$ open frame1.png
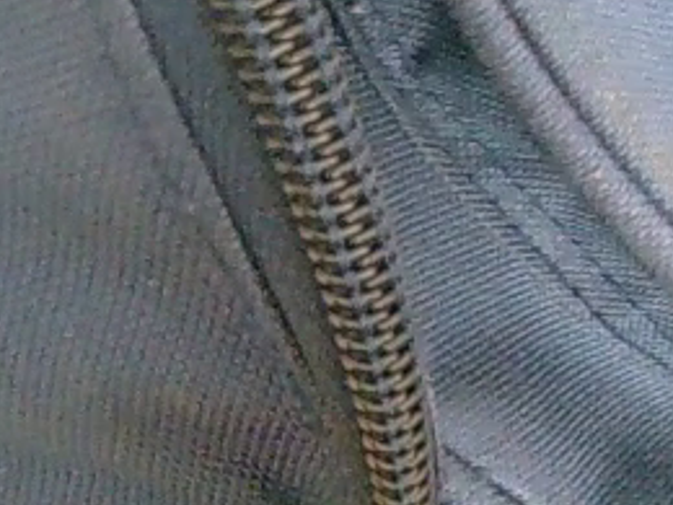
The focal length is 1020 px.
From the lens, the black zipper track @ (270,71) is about seven centimetres away.
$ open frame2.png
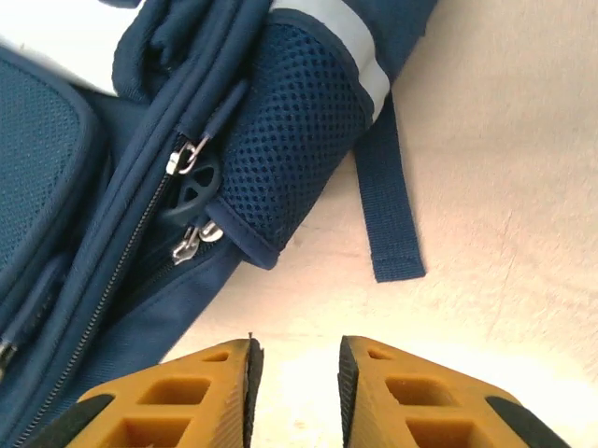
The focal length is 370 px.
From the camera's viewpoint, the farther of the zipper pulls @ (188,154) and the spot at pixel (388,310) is the spot at pixel (388,310).
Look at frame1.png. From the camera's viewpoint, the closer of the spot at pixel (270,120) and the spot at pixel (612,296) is the spot at pixel (270,120).
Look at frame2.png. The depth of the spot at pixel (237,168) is twelve centimetres.
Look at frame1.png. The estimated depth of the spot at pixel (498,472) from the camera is ten centimetres.
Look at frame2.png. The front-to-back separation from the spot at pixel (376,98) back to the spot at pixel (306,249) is eight centimetres.
